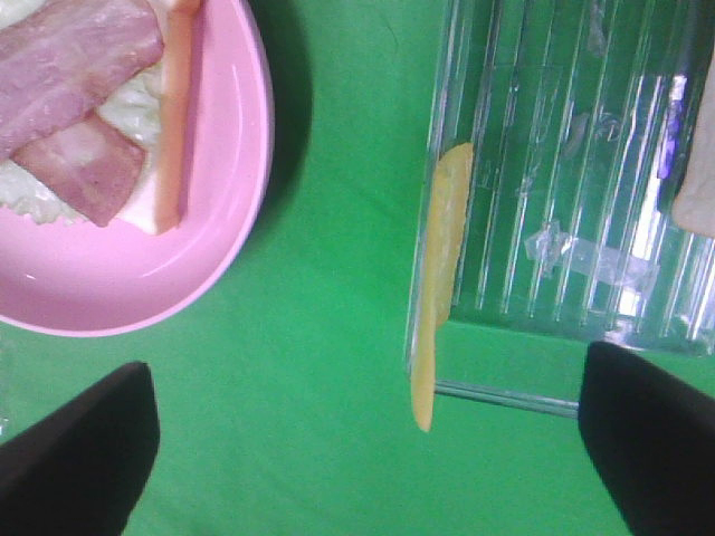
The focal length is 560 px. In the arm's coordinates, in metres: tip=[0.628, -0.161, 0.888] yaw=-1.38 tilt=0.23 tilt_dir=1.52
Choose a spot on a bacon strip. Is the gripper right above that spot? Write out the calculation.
Bacon strip: at (87, 162)
Going straight down, the gripper lands at: (420, 228)
Error right in the picture ≈ -0.137 m
Error up in the picture ≈ 0.028 m
Picture right, in the arm's axes = (cos(yaw), sin(yaw)) = (cos(-1.38), sin(-1.38)) = (0.190, -0.982)
Picture up, in the arm's axes = (-sin(yaw), cos(yaw)) = (0.982, 0.190)
Move = error right × picture right + error up × picture up = -0.137 × (0.190, -0.982) + 0.028 × (0.982, 0.190) = (0.001, 0.140) m
Goal = tip + move = (0.628, -0.161) + (0.001, 0.140) = (0.629, -0.021) m
Distance to move = √(0.001² + 0.140²) = 0.140 m
Lined up (within 0.02 m)? 0.140 ≥ 0.02, so no
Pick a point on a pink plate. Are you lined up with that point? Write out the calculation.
Pink plate: at (83, 279)
Going straight down, the gripper lands at: (420, 228)
Error right in the picture ≈ -0.161 m
Error up in the picture ≈ -0.033 m
Picture right, in the arm's axes = (cos(yaw), sin(yaw)) = (cos(-1.38), sin(-1.38)) = (0.190, -0.982)
Picture up, in the arm's axes = (-sin(yaw), cos(yaw)) = (0.982, 0.190)
Move = error right × picture right + error up × picture up = -0.161 × (0.190, -0.982) + (-0.033) × (0.982, 0.190) = (-0.063, 0.152) m
Goal = tip + move = (0.628, -0.161) + (-0.063, 0.152) = (0.565, -0.009) m
Distance to move = √((-0.063)² + 0.152²) = 0.165 m
Lined up (within 0.02 m)? 0.165 ≥ 0.02, so no
